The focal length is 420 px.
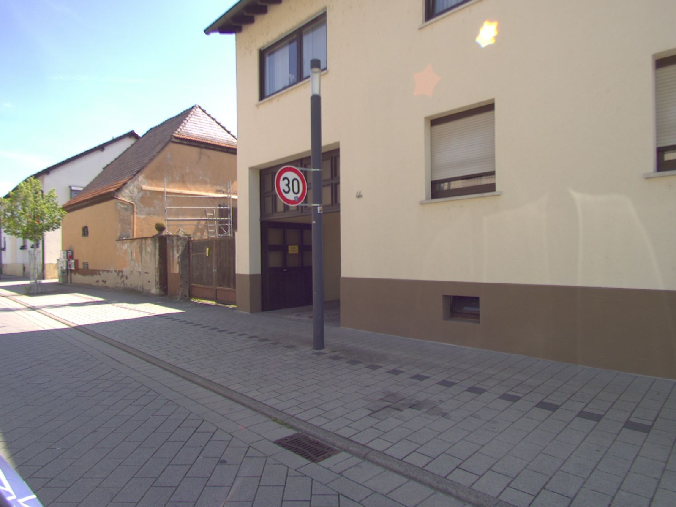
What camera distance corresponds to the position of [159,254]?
1515 centimetres

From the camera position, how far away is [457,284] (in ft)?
21.5

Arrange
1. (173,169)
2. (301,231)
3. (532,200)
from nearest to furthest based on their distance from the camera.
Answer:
(532,200) < (301,231) < (173,169)

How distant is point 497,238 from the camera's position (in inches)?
241

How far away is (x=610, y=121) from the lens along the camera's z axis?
201 inches

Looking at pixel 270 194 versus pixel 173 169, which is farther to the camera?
pixel 173 169

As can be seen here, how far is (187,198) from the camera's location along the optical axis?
66.4ft

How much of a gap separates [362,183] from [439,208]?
67.2 inches

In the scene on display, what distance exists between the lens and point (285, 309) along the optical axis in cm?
1085

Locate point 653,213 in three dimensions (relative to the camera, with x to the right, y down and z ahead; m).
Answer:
(3.57, -0.44, 4.86)

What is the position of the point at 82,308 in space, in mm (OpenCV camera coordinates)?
(-7439, 1542, 12077)

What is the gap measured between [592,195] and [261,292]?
25.7 ft

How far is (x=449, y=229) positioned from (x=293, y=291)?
19.2 feet

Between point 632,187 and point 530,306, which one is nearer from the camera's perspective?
point 632,187

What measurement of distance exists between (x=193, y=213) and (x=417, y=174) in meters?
15.8

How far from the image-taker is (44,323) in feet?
31.1

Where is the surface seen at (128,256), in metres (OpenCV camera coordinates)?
(-8.56, 0.12, 16.99)

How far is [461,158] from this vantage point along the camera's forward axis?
667 cm

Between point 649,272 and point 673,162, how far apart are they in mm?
1219

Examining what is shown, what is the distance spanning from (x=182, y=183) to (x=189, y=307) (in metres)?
10.2

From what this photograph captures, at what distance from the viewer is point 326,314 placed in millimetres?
9709

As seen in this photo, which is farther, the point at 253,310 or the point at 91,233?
the point at 91,233

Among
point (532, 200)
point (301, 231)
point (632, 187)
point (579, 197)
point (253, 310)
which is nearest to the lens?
point (632, 187)
